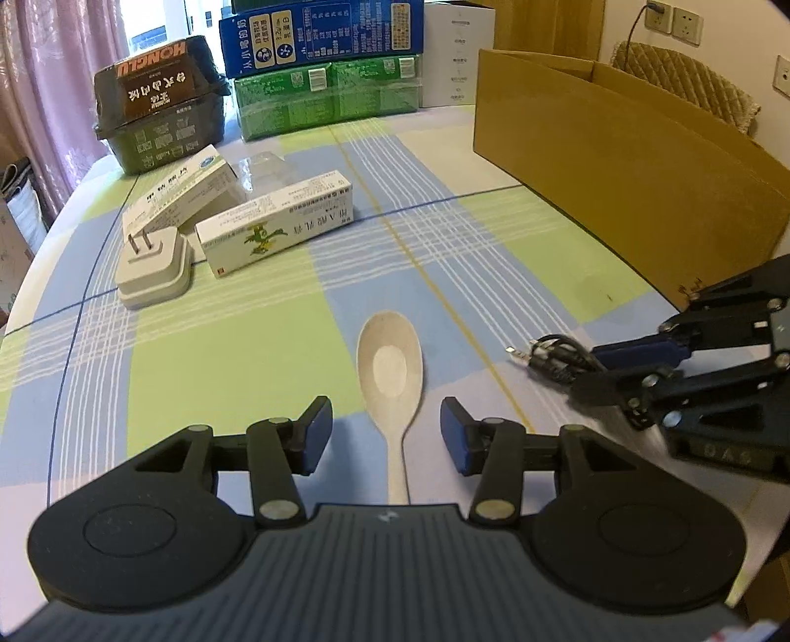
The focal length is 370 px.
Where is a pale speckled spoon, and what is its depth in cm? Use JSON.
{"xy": [388, 346], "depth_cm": 20.3}
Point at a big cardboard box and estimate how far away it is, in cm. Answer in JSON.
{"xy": [656, 177], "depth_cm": 20.0}
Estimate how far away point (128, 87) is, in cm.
30.9
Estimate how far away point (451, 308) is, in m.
0.23
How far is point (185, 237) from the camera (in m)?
0.27
